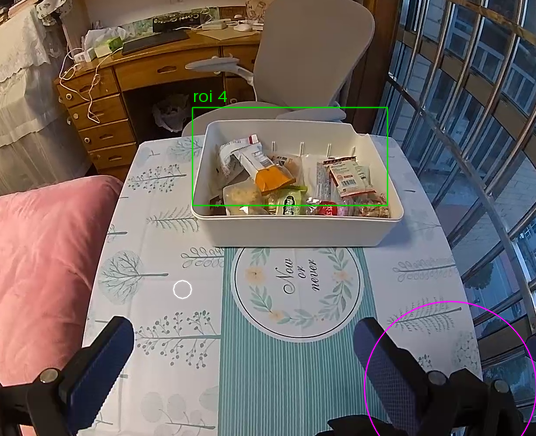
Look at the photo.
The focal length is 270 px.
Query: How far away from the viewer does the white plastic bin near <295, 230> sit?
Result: 37.6 centimetres
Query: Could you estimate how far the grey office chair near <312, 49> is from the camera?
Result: 75.3 centimetres
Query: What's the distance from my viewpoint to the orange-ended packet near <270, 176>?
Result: 38.5 centimetres
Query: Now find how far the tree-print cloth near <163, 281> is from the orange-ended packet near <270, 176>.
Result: 22.4 centimetres
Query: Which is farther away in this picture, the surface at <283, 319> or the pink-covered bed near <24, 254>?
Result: The pink-covered bed near <24, 254>
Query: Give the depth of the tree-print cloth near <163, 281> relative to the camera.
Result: 37.7 centimetres
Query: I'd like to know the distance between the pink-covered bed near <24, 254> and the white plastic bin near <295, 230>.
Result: 72.6 centimetres
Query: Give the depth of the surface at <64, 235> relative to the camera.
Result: 55.1 centimetres
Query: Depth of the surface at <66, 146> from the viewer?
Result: 113.8 centimetres
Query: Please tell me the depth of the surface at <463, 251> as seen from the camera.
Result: 141.1 centimetres
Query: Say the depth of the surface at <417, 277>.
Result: 39.7 centimetres
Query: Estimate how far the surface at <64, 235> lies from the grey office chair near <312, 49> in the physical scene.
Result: 92.5 centimetres
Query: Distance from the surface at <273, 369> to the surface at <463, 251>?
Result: 168.7 centimetres
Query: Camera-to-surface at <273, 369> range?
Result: 30.7 centimetres
